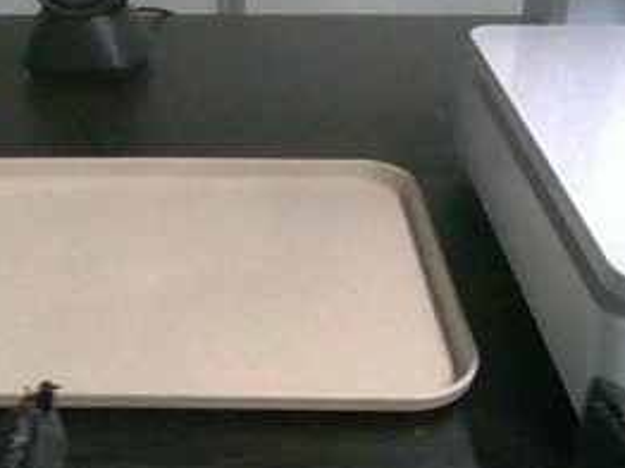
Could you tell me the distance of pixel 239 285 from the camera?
495mm

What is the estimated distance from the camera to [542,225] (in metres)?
0.441

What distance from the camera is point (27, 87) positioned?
2.331 feet

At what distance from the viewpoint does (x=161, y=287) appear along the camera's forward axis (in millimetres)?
492

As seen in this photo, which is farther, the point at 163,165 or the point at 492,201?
the point at 163,165

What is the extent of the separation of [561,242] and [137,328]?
0.658ft

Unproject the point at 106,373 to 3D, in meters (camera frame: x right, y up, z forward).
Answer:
(-0.095, -0.064, 0.434)

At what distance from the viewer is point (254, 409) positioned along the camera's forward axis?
1.377 ft

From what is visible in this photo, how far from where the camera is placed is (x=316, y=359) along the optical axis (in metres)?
0.448

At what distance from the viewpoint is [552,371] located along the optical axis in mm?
449

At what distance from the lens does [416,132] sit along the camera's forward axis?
66.6cm

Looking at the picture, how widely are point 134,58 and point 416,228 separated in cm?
30.6

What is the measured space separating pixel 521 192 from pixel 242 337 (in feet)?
0.496

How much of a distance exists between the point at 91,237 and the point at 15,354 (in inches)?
4.21

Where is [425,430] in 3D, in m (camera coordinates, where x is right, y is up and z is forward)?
(0.048, -0.084, 0.415)

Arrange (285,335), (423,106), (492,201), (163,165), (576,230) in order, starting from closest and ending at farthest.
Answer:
1. (576,230)
2. (285,335)
3. (492,201)
4. (163,165)
5. (423,106)

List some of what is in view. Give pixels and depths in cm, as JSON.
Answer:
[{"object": "tray", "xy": [144, 282], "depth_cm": 49.6}]

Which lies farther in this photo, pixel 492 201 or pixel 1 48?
pixel 1 48
